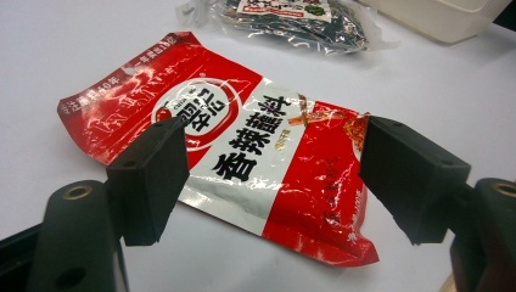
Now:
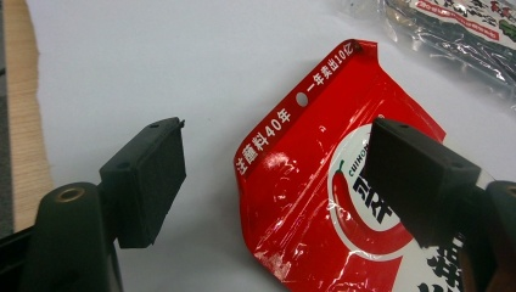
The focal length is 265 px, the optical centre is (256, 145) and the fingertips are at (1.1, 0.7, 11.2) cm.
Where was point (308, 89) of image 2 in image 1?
[135, 65]
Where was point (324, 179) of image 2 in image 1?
[150, 112]
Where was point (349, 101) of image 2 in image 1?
[173, 68]
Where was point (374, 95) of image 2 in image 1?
[195, 62]
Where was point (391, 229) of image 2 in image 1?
[206, 133]
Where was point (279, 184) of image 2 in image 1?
[109, 116]
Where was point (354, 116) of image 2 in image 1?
[178, 75]
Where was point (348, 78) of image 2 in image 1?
[171, 56]
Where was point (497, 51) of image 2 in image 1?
[304, 24]
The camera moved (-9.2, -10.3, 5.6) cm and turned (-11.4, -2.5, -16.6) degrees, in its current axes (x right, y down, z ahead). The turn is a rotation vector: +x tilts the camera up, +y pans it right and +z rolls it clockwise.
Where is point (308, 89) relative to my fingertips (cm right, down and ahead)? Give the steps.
Same point in image 1: (135, 65)
Lens distortion: small
With the camera's turn undone = (135, 65) rotated by (11.4, 2.5, 16.6) degrees = (175, -28)
Shift in x = 175 - 308 = -133 px
Pixels from centre = 175 - 256 = -81 px
Depth = (focal length * move right - pixels from centre * move ahead) / shift = (265 * (-9.2) - (-81) * 5.6) / (-133) = (-2438 - (-453.6)) / (-133) = -1984.4 / (-133) = 14.9 cm
Right of the camera = (x - centre x) * depth / focal length = (308 - 256) * 14.9 / 265 = 2.9 cm
Down from the camera = (y - centre y) * depth / focal length = (89 - 145) * 14.9 / 265 = -3.1 cm
From the fingertips = (right, down, depth) - fingertips = (2.9, -3.1, 14.9) - (1.1, 0.7, 11.2) = (1.8, -3.8, 3.7) cm
Between the fingers? no
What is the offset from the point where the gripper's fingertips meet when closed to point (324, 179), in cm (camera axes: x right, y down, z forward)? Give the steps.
Same point in image 1: (150, 112)
Lens distortion: small
With the camera's turn undone = (150, 112) rotated by (11.4, 2.5, 16.6) degrees = (180, 29)
Shift in y = 29 - 179 = -150 px
Pixels from centre = 29 - 145 = -116 px
Depth = (focal length * move down - pixels from centre * move ahead) / shift = (265 * (-10.3) - (-116) * 5.6) / (-150) = (-2729.5 - (-649.6)) / (-150) = -2079.9 / (-150) = 13.9 cm
Right of the camera = (x - centre x) * depth / focal length = (324 - 256) * 13.9 / 265 = 3.6 cm
Down from the camera = (y - centre y) * depth / focal length = (179 - 145) * 13.9 / 265 = 1.8 cm
From the fingertips = (right, down, depth) - fingertips = (3.6, 1.8, 13.9) - (1.1, 0.7, 11.2) = (2.5, 1.1, 2.7) cm
Between the fingers? no
